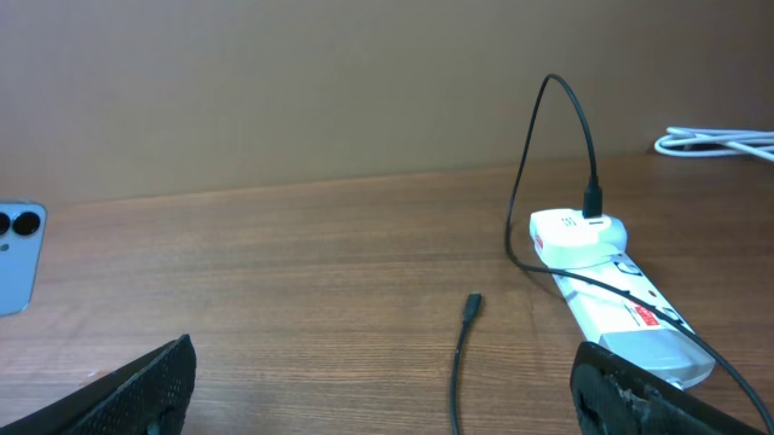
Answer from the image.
The phone — how far ahead of the fingertips along the approach axis? A rough figure will do. Spell it out.

One hundred twenty-seven millimetres

Should the jaws be shifted right to match up with the phone? (Y/N)

N

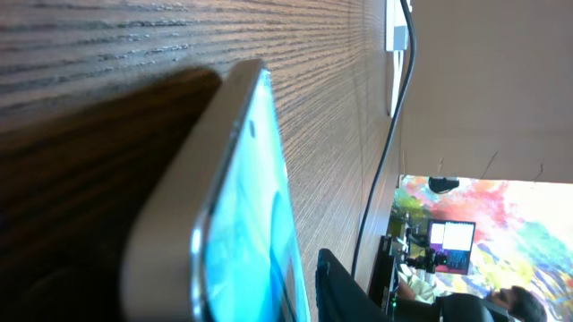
Should the jaws be shifted right to match up with the phone? (Y/N)

N

